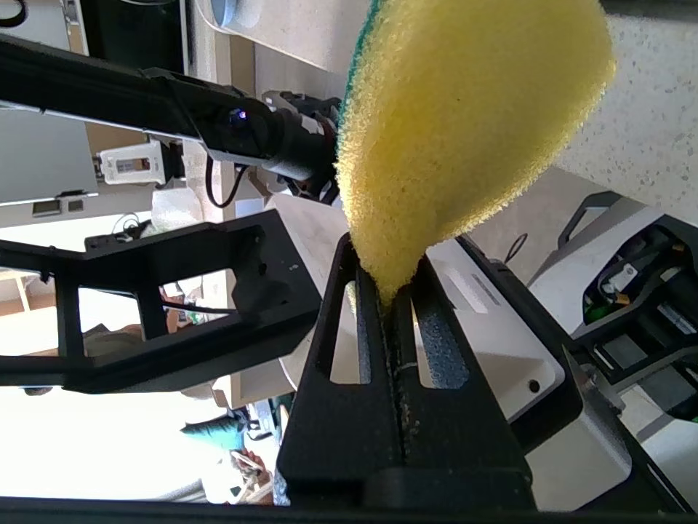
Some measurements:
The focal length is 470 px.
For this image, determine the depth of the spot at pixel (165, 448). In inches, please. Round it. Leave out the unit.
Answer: 164
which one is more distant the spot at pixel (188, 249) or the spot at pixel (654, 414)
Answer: spot at pixel (654, 414)
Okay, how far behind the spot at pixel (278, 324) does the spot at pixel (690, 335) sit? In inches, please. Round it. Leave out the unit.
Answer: 24
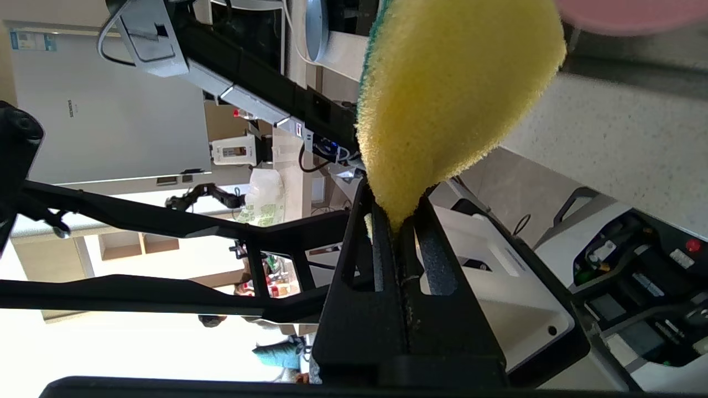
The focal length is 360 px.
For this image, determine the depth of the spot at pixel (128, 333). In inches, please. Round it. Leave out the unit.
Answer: 140
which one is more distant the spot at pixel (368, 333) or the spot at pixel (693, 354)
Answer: spot at pixel (693, 354)
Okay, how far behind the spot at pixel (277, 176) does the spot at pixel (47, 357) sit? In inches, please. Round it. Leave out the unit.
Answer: 56
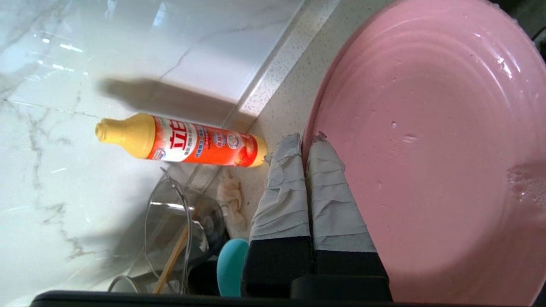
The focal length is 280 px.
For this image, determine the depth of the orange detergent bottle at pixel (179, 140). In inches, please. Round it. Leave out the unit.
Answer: 14
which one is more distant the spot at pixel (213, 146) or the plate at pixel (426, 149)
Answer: spot at pixel (213, 146)
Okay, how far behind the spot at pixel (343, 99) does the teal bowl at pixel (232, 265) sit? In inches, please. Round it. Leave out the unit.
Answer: 11
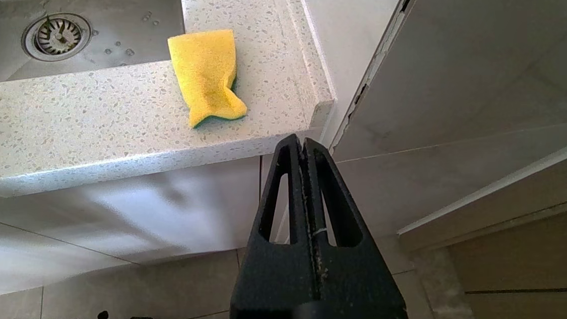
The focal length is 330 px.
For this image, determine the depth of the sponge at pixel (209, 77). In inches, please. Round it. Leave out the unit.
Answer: 11
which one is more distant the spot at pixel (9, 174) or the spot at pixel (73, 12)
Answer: spot at pixel (73, 12)
